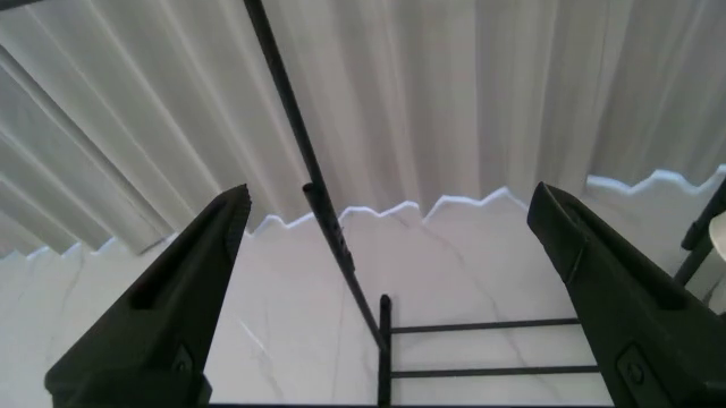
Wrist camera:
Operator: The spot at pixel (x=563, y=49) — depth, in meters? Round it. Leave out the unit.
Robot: 1.04
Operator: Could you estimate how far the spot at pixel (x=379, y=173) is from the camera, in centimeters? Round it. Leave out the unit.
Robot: 145
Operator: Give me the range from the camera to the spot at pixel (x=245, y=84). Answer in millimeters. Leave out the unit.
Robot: 1205
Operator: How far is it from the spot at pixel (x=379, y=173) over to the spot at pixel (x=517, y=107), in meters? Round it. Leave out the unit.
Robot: 0.54
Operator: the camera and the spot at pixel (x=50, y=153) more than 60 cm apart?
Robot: yes
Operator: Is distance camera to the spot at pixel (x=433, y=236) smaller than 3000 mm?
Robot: yes
